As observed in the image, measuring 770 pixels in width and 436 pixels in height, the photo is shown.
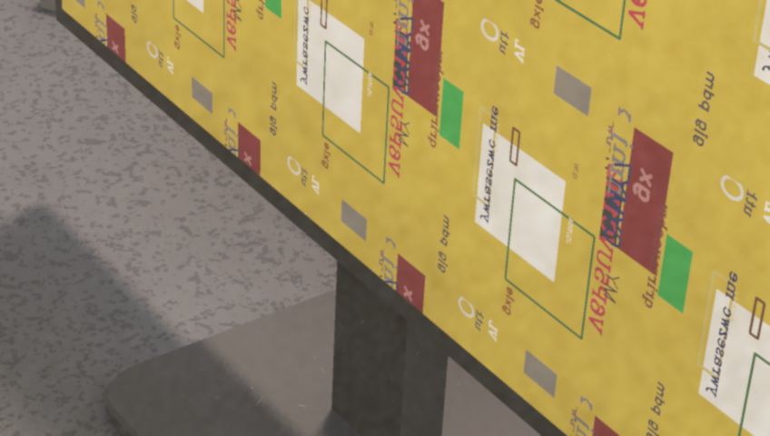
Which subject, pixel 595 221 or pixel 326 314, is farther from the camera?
pixel 326 314

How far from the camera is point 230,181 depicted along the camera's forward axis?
3.633 feet

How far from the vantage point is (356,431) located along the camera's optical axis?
2.981ft

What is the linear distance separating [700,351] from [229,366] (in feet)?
1.128

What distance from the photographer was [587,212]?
689mm

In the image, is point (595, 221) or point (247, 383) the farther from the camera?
point (247, 383)

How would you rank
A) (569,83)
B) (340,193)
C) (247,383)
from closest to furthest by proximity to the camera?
(569,83), (340,193), (247,383)

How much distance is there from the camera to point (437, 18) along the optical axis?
2.399 feet

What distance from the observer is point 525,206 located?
2.363 ft

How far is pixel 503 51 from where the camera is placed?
2.303 ft

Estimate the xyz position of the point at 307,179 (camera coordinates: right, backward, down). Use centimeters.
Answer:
(-3.5, -85.4, -1.7)

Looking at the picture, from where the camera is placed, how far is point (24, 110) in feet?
3.819

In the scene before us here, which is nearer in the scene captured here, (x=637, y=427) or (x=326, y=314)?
(x=637, y=427)

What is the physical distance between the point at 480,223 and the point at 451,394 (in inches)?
8.08

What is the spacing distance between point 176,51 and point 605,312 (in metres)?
0.312

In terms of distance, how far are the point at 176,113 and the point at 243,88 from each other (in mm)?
78

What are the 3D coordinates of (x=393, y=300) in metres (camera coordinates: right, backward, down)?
(0.004, -0.824, 0.036)

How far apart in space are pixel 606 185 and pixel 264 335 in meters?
0.333

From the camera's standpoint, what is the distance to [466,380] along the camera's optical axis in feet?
3.102

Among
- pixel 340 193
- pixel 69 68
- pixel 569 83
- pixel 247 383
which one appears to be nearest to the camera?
pixel 569 83

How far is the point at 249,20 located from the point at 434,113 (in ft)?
0.454

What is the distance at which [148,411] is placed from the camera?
91.5 centimetres

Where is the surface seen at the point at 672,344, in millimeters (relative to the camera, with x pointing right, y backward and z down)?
(102, -671, 45)
